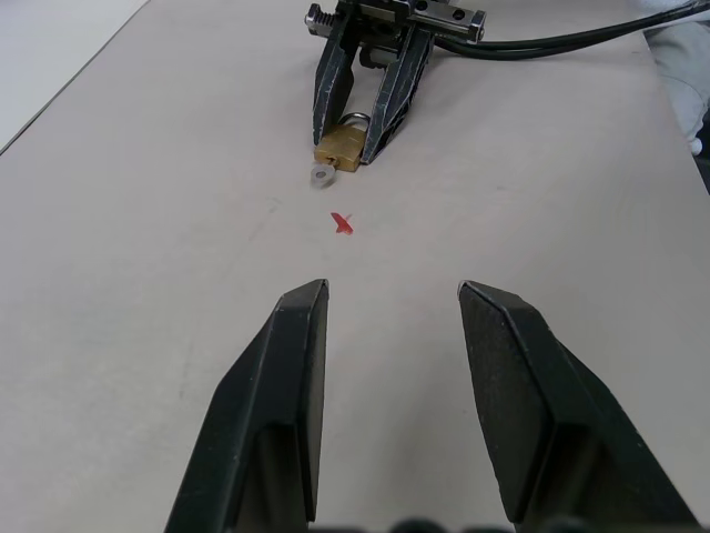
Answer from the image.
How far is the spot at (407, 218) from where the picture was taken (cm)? 19.5 cm
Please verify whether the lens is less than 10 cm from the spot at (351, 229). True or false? False
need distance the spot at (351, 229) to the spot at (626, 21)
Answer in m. 0.239 m
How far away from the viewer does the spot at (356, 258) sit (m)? 0.184 m
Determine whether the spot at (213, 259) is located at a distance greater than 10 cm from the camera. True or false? True
